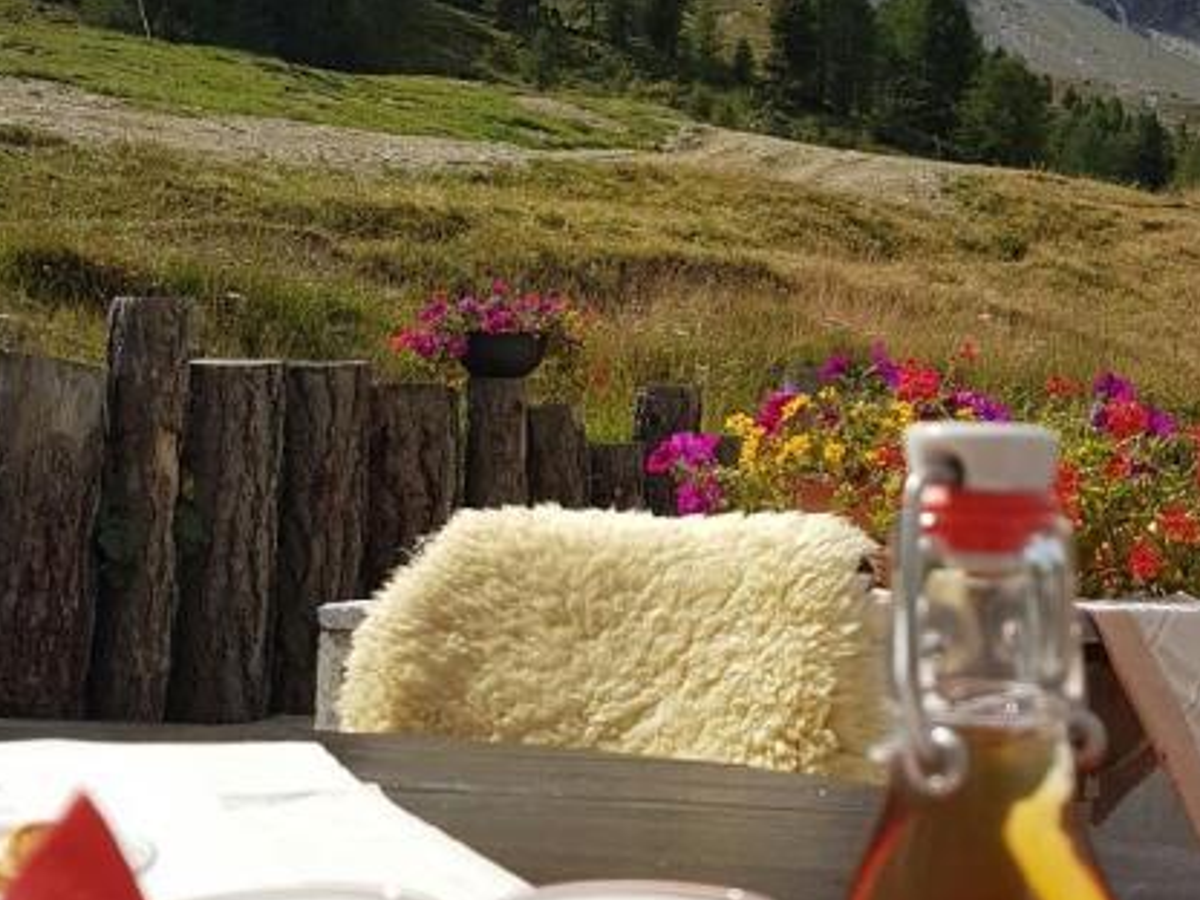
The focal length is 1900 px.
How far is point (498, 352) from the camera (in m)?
5.430
